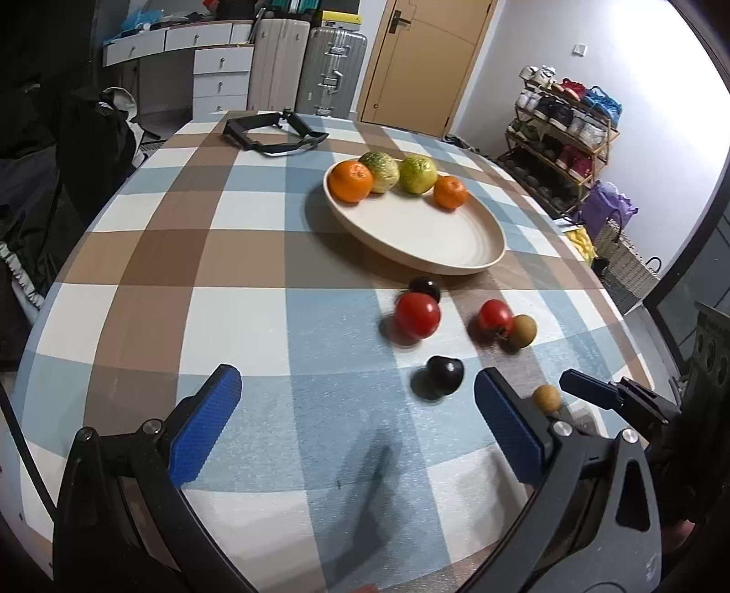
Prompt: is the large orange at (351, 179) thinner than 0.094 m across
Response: yes

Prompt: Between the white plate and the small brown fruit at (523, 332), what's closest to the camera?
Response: the small brown fruit

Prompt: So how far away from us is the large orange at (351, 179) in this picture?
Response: around 0.250 m

